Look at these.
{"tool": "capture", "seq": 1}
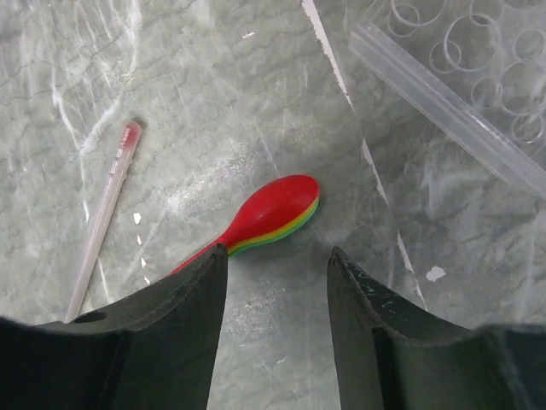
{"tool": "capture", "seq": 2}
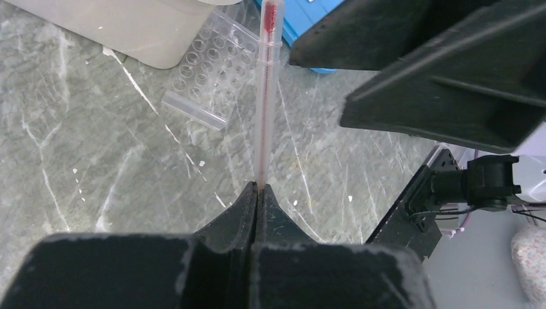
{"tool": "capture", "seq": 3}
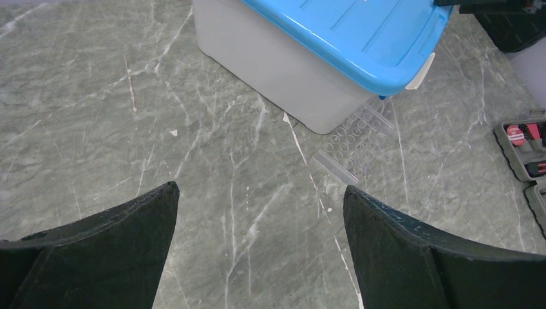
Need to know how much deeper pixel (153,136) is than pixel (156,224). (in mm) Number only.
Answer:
282
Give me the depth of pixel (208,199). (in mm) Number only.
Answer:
387
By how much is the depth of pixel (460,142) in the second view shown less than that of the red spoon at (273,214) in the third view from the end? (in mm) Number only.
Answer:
26
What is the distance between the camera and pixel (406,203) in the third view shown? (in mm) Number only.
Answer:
456
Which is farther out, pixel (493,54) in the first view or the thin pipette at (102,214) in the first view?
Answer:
thin pipette at (102,214) in the first view
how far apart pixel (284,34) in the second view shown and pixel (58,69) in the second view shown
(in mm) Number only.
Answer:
286
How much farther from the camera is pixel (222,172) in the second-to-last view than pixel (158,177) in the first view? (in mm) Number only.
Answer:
192
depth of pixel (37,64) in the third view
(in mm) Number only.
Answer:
401
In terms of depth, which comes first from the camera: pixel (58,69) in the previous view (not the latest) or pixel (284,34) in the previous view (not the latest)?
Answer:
pixel (58,69) in the previous view (not the latest)
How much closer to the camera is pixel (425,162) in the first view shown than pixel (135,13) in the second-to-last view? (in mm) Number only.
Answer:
121
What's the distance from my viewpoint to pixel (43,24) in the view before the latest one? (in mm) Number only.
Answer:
278
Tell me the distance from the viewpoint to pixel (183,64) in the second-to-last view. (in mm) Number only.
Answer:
343
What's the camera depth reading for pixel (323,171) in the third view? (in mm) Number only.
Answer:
443
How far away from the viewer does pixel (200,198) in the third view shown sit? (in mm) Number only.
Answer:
385
